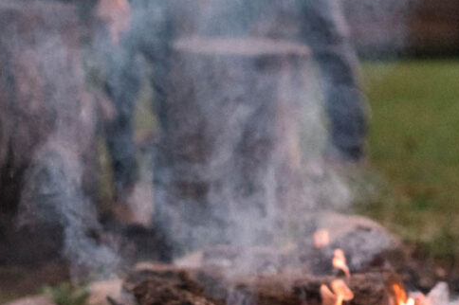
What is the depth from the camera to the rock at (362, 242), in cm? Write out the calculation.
Opposite edges: (321, 218), (386, 257)
Actual size across the line of sight ≈ 30.9 cm
Size in pixels = √((386 - 321)² + (257 - 218)²) = 76 px
Focal length ≈ 830 px
Distance = focal length × actual size / size in pixels = 830 × 30.9 / 76 = 337.5 cm
